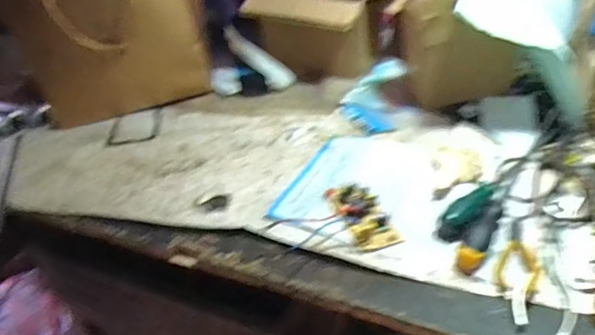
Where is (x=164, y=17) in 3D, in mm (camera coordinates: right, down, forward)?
(-243, -272, 798)

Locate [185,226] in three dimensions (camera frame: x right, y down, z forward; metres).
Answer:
(-0.127, 0.067, 0.495)

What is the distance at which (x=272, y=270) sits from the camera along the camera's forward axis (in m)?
0.442

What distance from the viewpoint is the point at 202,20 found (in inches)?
33.04

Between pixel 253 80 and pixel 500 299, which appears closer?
pixel 500 299

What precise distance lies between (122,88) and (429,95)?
0.551m

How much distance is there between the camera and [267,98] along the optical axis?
77.0cm

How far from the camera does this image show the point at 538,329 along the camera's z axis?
1.203ft

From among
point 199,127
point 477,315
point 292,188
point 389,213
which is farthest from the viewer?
point 199,127

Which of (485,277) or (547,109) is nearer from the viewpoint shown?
(485,277)

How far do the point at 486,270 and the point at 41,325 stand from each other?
110.9cm

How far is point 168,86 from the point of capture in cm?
97.0

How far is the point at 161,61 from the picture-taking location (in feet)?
2.884

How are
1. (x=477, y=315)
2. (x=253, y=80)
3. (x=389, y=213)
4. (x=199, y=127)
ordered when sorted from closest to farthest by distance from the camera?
(x=477, y=315) → (x=389, y=213) → (x=199, y=127) → (x=253, y=80)

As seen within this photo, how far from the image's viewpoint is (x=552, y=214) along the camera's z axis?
47.7 centimetres

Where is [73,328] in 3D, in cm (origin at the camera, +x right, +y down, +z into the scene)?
(-53.7, 38.5, 104.6)

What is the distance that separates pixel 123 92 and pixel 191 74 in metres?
0.210

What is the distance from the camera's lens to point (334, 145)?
0.625m

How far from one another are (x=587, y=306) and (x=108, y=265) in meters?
0.517

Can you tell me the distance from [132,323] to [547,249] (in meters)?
0.526

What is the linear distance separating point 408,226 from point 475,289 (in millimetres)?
98

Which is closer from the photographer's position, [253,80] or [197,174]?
[197,174]

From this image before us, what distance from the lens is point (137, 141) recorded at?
676mm
